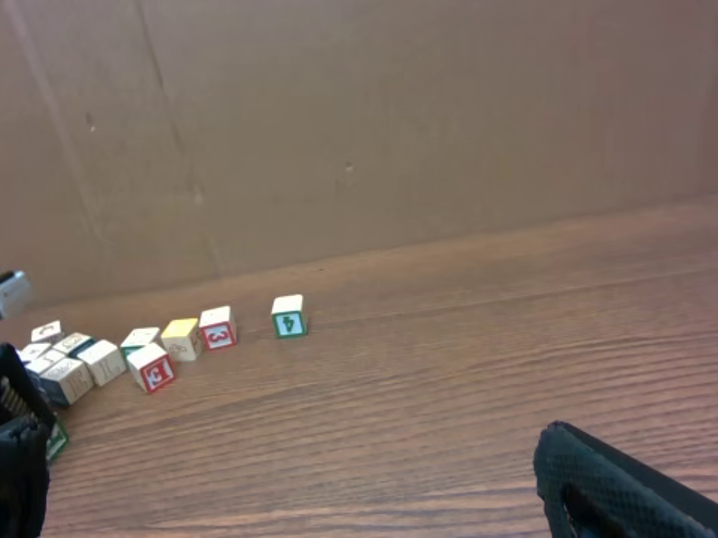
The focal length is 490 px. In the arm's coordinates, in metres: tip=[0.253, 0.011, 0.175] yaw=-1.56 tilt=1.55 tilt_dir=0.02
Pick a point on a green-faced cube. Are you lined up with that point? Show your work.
Green-faced cube: pixel (289, 322)
Going straight down, the gripper lands: below the picture
Error right in the picture ≈ -0.052 m
Error up in the picture ≈ 0.336 m
Picture right, in the arm's axes = (cos(yaw), sin(yaw)) = (cos(-1.56), sin(-1.56)) = (0.011, -1.000)
Picture up, in the arm's axes = (-sin(yaw), cos(yaw)) = (1.000, 0.011)
Move = error right × picture right + error up × picture up = -0.052 × (0.011, -1.000) + 0.336 × (1.000, 0.011) = (0.335, 0.056) m
Goal = tip + move = (0.253, 0.011) + (0.335, 0.056) = (0.588, 0.067) m
Distance to move = √(0.335² + 0.056²) = 0.340 m
Lined up (within 0.02 m)? 0.340 ≥ 0.02, so no
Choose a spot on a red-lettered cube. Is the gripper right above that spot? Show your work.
Red-lettered cube: pixel (216, 322)
Going straight down, the gripper lands: below the picture
Error right in the picture ≈ -0.123 m
Error up in the picture ≈ 0.337 m
Picture right, in the arm's axes = (cos(yaw), sin(yaw)) = (cos(-1.56), sin(-1.56)) = (0.011, -1.000)
Picture up, in the arm's axes = (-sin(yaw), cos(yaw)) = (1.000, 0.011)
Move = error right × picture right + error up × picture up = -0.123 × (0.011, -1.000) + 0.337 × (1.000, 0.011) = (0.336, 0.127) m
Goal = tip + move = (0.253, 0.011) + (0.336, 0.127) = (0.589, 0.138) m
Distance to move = √(0.336² + 0.127²) = 0.359 m
Lined up (within 0.02 m)? 0.359 ≥ 0.02, so no
